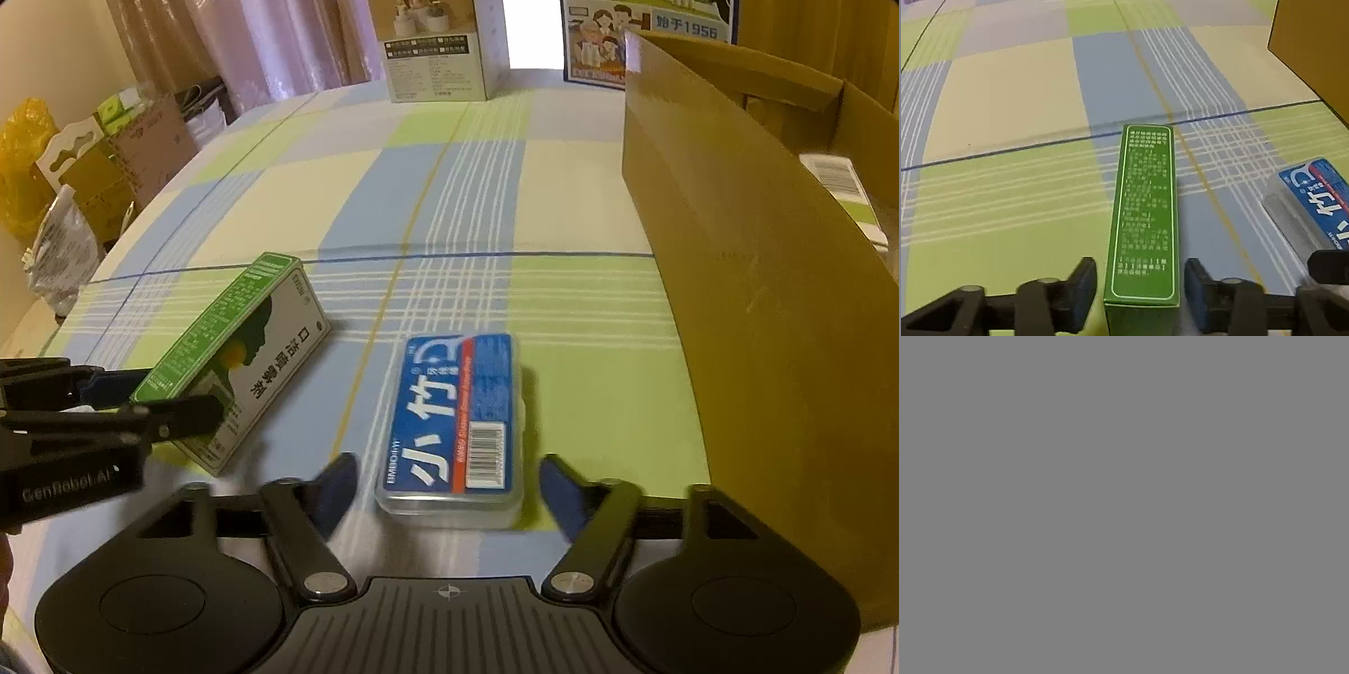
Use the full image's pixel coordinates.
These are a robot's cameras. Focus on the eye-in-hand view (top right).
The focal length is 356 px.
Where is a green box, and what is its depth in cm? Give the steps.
Pixel: (1142, 219)
Edge pixels: (1110, 235), (1178, 235)
Apparent span = 1178 − 1110 = 68 px
Physical span ≈ 2.9 cm
Depth = focal length × physical span ÷ apparent span = 356 × 2.9 ÷ 68 = 15.2 cm
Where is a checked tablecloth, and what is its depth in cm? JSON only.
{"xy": [1016, 100], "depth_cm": 31.1}
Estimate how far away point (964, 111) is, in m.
0.298
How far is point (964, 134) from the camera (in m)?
0.279
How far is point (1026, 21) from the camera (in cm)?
42.5
